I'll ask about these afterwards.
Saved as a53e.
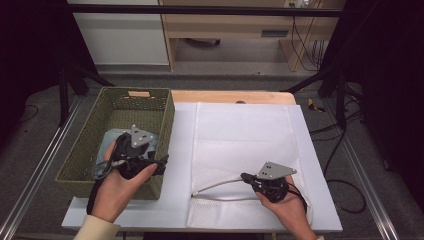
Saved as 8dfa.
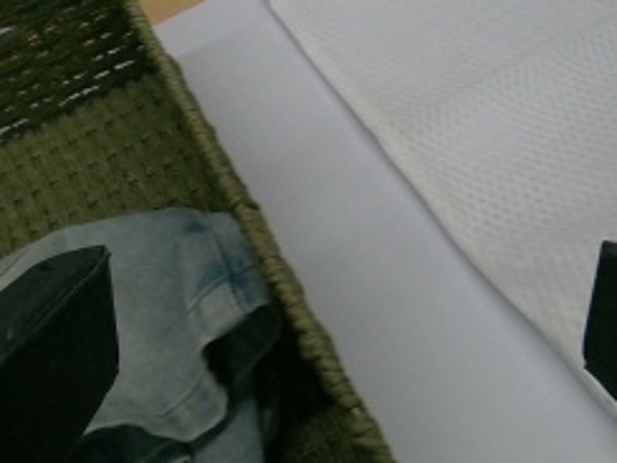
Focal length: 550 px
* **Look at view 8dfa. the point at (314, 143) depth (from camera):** 34 centimeters
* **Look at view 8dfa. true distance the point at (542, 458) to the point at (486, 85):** 22 centimeters
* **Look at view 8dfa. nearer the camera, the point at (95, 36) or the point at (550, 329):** the point at (550, 329)
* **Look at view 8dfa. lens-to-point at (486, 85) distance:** 34 centimeters
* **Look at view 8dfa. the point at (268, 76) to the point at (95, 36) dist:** 12 centimeters
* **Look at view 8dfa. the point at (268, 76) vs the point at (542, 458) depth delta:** 13 centimeters
